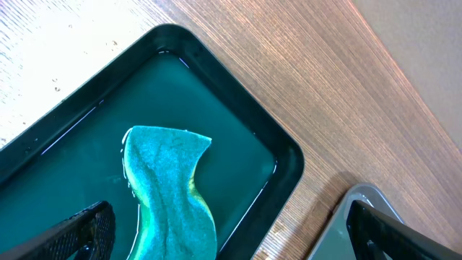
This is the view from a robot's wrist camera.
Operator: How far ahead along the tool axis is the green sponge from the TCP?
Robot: about 8.9 cm
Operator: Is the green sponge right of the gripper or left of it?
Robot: left
